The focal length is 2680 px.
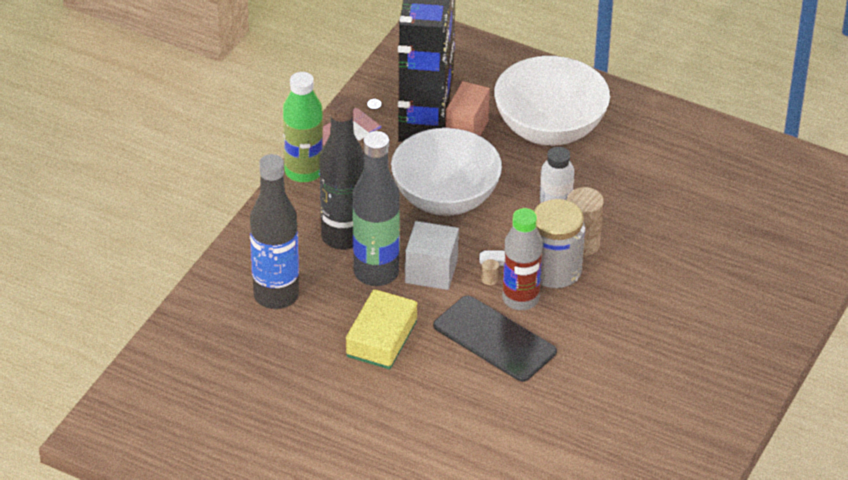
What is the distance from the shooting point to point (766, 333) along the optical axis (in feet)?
11.351

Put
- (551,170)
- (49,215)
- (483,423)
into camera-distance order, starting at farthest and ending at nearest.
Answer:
1. (49,215)
2. (551,170)
3. (483,423)

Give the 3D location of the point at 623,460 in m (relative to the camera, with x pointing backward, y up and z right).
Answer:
(-3.301, -0.271, 0.245)

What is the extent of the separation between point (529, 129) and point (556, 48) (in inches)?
62.73

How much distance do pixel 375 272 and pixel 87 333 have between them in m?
1.282

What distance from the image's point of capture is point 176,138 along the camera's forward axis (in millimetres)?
5025

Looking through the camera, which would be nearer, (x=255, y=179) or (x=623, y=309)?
(x=623, y=309)

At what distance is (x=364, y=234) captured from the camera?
11.327 ft

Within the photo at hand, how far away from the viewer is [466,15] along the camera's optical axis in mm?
5295

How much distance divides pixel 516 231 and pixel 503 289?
0.358 feet

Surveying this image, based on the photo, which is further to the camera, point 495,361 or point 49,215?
point 49,215

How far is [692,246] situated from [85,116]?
181.1 cm

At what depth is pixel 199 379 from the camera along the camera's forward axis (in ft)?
11.121

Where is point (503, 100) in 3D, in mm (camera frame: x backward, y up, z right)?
(-3729, 194, 110)

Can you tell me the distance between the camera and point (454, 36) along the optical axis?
377.8 centimetres

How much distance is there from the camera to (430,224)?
3.514m

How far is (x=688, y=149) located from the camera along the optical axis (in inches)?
146.13

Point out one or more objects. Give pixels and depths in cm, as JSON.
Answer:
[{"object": "bottle", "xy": [302, 130], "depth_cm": 358.9}]
